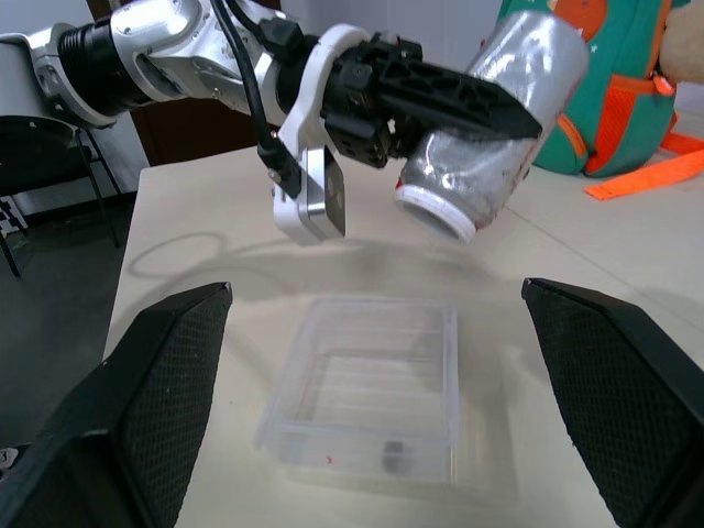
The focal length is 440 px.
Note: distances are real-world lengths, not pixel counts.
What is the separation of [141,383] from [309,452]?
218 millimetres

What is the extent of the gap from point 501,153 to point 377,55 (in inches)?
2.98

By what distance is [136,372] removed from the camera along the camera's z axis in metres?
0.06

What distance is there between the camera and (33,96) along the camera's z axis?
0.918 feet

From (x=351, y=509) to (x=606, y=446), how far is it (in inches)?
7.44

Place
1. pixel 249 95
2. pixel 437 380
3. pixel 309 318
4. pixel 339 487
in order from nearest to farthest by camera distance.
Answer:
pixel 249 95 < pixel 339 487 < pixel 437 380 < pixel 309 318

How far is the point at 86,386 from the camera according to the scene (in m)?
0.06

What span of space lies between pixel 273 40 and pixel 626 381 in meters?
0.21

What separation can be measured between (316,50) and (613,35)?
0.40m

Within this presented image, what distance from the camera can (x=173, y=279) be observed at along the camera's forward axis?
0.43 m

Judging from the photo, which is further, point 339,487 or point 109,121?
point 109,121

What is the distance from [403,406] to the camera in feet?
0.90

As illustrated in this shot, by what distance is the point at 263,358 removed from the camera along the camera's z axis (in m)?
0.33

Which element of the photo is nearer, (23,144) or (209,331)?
(209,331)

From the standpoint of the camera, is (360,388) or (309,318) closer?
(360,388)

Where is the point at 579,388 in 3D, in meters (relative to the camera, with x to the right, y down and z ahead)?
(0.043, 0.024, 0.079)

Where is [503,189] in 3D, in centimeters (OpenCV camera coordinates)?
(7.2, -3.2, 19.8)

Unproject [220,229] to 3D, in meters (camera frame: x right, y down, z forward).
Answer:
(-0.145, -0.036, 0.500)

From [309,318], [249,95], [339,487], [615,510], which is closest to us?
[615,510]

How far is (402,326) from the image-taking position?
334 mm

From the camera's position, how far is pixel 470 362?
297 mm

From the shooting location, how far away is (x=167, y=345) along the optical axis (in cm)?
6.8
